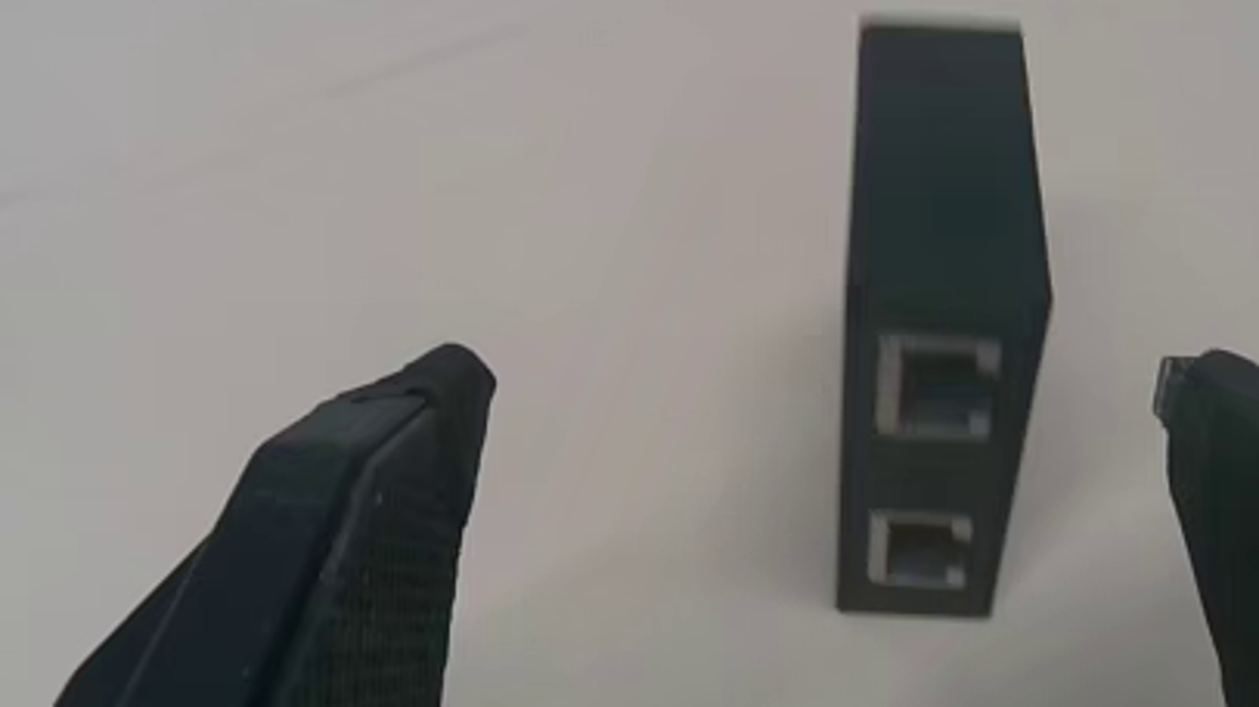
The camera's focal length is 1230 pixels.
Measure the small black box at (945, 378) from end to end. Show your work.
True size: about 6.5 cm
Endpoints: (938, 612), (957, 26)
Apparent size = sqrt((957 - 938)^2 + (612 - 26)^2) = 586 px
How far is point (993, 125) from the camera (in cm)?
12.7
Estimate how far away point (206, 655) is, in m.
0.061
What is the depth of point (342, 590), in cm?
6.7
